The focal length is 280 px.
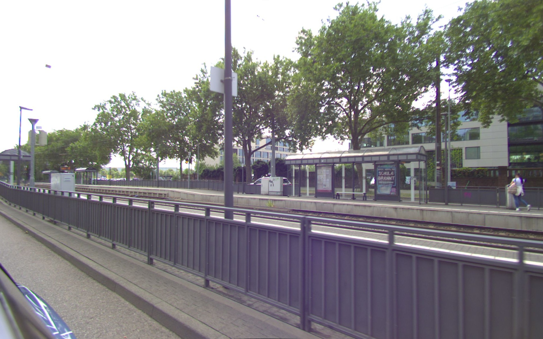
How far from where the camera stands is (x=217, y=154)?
49.8 meters

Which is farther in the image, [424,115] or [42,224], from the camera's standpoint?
[424,115]

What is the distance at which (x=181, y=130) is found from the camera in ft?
142

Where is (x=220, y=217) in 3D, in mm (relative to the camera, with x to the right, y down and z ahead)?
(-2228, 2242, 13429)

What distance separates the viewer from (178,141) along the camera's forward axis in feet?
140

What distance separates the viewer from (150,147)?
43.5 m

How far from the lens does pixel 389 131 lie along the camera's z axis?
113 ft

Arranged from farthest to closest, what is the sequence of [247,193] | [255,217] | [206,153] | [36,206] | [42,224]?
1. [206,153]
2. [247,193]
3. [255,217]
4. [36,206]
5. [42,224]

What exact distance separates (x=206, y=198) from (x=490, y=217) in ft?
54.0

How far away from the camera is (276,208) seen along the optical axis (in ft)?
53.6

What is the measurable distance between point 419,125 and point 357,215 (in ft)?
55.5

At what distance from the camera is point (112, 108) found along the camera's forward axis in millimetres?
57841

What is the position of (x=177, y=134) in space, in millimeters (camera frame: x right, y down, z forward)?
(-14452, -5355, 45346)

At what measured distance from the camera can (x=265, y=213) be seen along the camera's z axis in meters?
13.8

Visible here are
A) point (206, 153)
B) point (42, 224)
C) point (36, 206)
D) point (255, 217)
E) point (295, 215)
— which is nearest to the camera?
point (42, 224)

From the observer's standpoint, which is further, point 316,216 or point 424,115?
point 424,115

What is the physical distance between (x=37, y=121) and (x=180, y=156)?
39089 millimetres

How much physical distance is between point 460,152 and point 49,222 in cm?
6781

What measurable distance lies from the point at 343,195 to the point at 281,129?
20378 millimetres

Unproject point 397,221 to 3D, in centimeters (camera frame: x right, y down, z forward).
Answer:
(545, 215, 1179)

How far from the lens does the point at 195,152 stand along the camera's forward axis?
46.1 metres

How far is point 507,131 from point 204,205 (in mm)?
60996

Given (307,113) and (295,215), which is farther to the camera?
(307,113)
